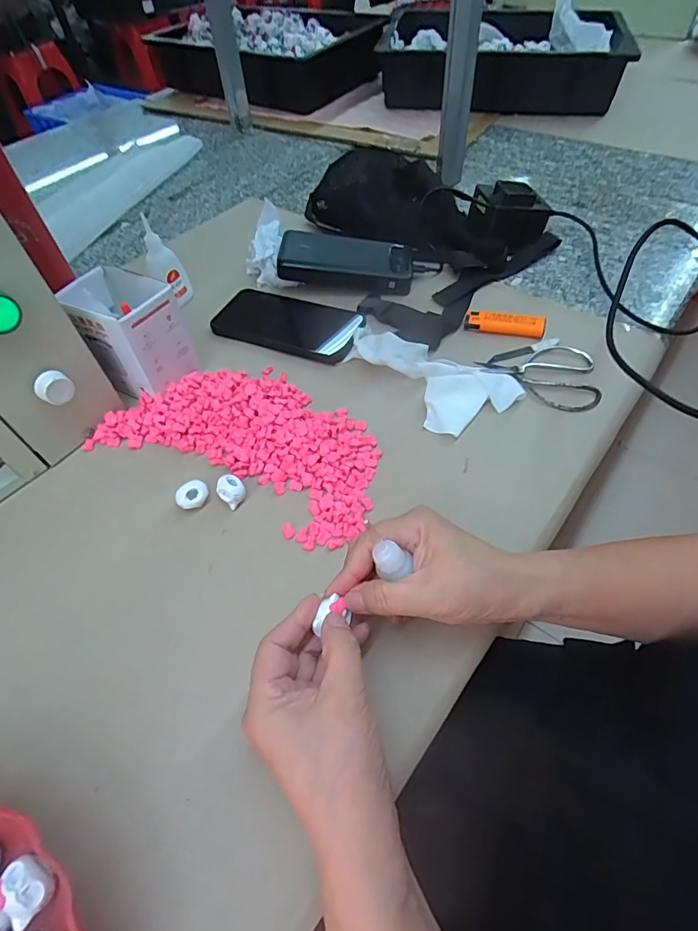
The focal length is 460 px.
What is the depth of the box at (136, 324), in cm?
44.6
